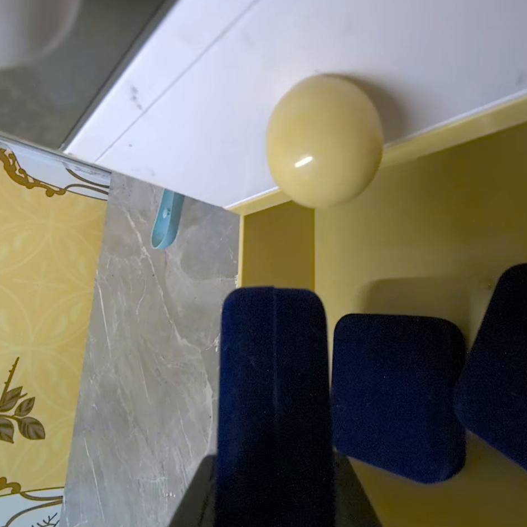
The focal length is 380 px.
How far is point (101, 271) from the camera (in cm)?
56.3
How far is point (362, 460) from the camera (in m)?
0.160
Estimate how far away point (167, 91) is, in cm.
9.7
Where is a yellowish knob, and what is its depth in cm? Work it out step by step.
Pixel: (324, 128)
Edge pixels: (266, 141), (382, 141)
Size in the image = 382 - 266 = 116 px
Physical size ≈ 2.7 cm
Depth = focal length · physical size / size in the image = 380 · 2.7 / 116 = 8.8 cm
